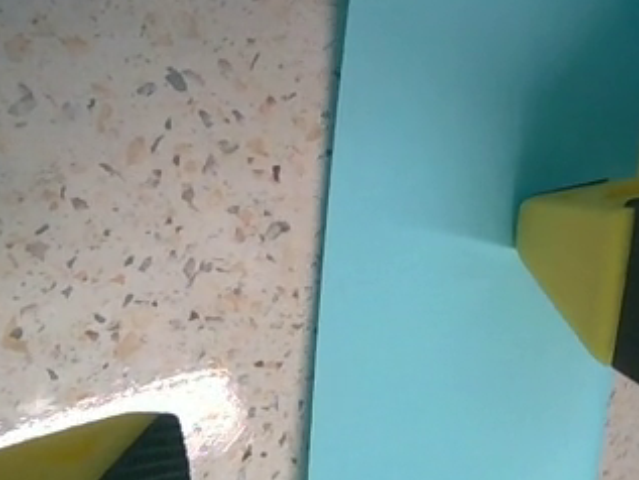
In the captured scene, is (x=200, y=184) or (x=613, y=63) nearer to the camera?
(x=200, y=184)

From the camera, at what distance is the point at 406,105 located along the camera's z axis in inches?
6.99

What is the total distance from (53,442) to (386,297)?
0.108 meters

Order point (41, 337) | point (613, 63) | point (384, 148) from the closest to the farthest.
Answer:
1. point (41, 337)
2. point (384, 148)
3. point (613, 63)

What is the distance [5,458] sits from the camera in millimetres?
83

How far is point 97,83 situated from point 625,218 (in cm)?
10.3

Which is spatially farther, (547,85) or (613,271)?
(547,85)

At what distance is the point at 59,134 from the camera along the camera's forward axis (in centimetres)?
13.6

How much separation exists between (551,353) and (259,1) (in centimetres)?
12.3

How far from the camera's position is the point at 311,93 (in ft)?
0.544

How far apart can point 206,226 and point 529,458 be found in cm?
11.9

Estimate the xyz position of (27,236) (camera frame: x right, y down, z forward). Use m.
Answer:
(-0.048, -0.001, 0.137)

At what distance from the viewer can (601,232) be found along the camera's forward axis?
15.7 cm

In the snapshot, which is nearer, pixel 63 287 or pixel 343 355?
pixel 63 287

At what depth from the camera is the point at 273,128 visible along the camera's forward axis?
16.2cm

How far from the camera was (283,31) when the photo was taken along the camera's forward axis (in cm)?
15.9

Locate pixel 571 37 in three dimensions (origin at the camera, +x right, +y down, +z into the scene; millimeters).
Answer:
(65, -52, 192)

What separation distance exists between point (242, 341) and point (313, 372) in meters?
0.022

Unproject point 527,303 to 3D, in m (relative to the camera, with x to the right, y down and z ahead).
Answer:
(0.055, 0.017, 0.204)

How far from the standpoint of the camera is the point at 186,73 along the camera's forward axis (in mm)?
148

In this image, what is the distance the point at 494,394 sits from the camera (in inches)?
8.14

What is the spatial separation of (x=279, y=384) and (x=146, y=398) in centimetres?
3.1

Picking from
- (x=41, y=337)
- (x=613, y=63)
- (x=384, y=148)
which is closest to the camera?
(x=41, y=337)
